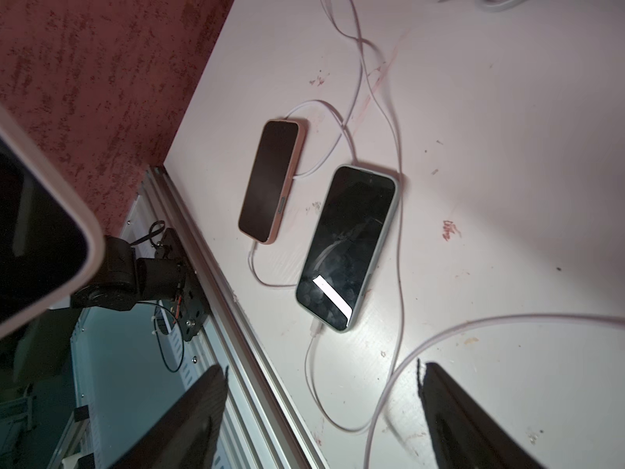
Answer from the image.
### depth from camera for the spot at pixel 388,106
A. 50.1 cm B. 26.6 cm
B.

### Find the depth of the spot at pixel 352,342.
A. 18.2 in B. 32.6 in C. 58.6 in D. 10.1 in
D.

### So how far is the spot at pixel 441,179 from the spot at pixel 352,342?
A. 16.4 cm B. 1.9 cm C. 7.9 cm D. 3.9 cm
A.

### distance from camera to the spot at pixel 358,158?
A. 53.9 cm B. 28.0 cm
B.

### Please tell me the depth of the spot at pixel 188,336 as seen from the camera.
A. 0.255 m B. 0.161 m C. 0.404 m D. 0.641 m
C.

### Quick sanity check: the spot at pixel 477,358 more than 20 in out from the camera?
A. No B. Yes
A.

